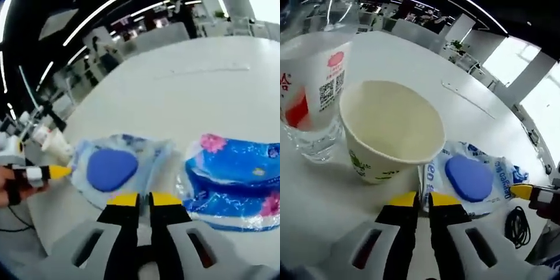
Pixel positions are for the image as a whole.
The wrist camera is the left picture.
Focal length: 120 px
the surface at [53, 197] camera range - 23.1 centimeters
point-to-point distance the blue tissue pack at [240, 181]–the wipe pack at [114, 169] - 16.7 centimeters
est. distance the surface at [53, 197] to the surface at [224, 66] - 57.5 centimeters
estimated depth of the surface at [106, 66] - 284.5 centimeters
